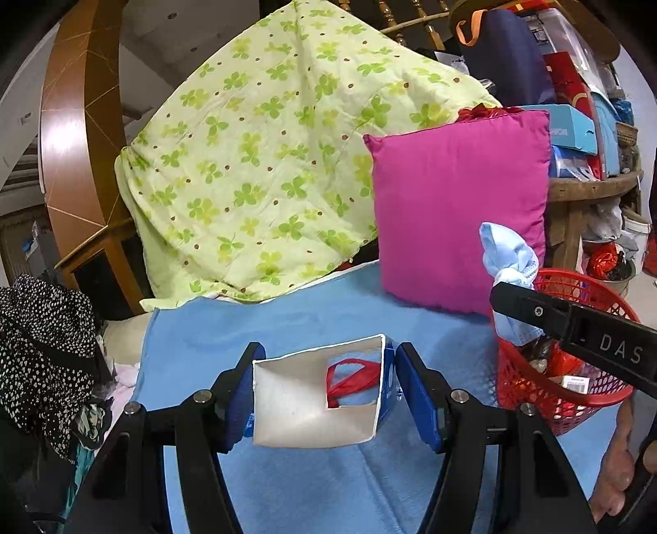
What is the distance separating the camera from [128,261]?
81.9 centimetres

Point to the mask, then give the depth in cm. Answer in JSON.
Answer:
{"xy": [507, 259], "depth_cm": 13.2}

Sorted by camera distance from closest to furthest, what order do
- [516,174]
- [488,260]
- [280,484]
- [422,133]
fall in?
[488,260] → [280,484] → [516,174] → [422,133]

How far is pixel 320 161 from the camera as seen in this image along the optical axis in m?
0.879

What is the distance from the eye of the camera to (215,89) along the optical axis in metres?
0.782

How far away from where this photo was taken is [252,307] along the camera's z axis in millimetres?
728

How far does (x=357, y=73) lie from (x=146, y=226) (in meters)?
1.017

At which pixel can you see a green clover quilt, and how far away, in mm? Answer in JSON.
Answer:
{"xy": [263, 164], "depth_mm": 920}

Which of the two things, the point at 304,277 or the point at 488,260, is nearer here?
the point at 488,260

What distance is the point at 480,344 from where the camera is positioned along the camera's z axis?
37.0 cm

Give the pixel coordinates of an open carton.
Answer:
(316, 405)

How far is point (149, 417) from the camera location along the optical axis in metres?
0.061

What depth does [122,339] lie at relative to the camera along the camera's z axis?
660mm

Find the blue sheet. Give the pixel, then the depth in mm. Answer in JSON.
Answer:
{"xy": [288, 325], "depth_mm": 589}

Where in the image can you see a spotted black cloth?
[45, 349]

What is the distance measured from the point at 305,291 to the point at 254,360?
651mm

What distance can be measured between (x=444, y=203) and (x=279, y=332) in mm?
440

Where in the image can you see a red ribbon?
(349, 376)

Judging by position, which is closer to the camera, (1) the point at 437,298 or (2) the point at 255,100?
(1) the point at 437,298

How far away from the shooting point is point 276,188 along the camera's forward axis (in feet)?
3.115

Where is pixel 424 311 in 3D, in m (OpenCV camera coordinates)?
(0.198, 0.059, 0.490)

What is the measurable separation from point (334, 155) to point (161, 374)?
85.5cm

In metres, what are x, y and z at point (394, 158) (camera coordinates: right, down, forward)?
(0.131, -0.243, 0.444)
